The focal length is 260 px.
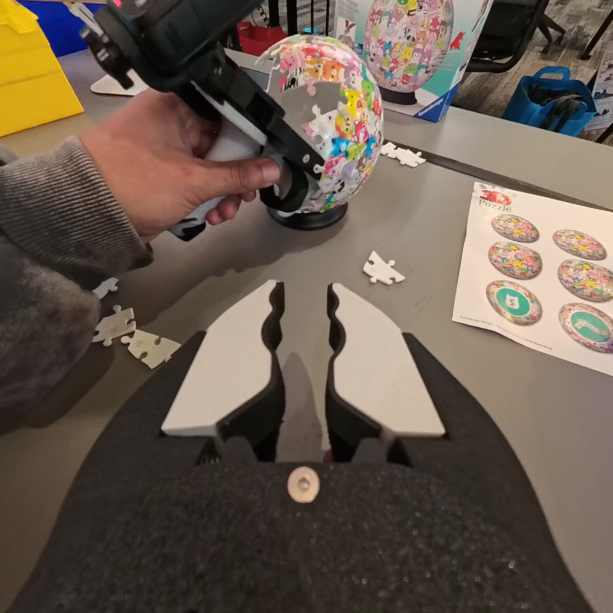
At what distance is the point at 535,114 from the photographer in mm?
1334

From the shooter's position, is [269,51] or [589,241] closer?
[269,51]

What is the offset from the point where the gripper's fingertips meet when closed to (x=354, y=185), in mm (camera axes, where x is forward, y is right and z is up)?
(76, 42, 93)

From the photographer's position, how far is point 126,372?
7.45 inches

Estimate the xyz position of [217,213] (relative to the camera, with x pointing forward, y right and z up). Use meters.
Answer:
(0.202, -0.070, 0.073)

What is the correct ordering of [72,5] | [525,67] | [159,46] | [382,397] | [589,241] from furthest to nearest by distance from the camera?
[525,67] > [72,5] > [589,241] > [159,46] > [382,397]

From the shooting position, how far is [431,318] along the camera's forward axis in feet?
0.70

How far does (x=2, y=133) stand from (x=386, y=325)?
23.10 inches

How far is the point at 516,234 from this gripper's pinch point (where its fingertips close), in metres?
0.26

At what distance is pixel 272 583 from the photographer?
38 millimetres

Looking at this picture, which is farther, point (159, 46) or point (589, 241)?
point (589, 241)

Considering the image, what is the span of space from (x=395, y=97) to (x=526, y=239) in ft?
0.99

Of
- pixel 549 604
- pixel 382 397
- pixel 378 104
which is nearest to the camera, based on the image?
pixel 549 604

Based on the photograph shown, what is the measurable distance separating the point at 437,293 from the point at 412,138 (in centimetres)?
27.2

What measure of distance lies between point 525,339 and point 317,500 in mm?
231

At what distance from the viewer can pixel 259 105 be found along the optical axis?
15.0 centimetres

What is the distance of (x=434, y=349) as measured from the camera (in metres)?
0.20

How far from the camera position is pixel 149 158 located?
0.15m

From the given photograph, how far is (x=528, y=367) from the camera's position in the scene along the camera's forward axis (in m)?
0.19

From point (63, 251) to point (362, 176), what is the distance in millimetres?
209

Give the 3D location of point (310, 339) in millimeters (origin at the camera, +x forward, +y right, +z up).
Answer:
(203, 3, -26)

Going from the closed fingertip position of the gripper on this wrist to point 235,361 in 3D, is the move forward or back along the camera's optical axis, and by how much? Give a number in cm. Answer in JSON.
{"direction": "back", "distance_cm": 6.3}

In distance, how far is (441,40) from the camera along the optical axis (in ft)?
1.07

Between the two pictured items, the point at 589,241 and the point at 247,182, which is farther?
the point at 589,241

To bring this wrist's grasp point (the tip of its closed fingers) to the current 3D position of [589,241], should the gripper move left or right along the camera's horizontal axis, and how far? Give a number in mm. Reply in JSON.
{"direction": "right", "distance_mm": 286}

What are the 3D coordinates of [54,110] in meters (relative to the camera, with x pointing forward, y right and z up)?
(0.383, -0.375, 0.292)

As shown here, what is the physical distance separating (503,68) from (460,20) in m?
1.36
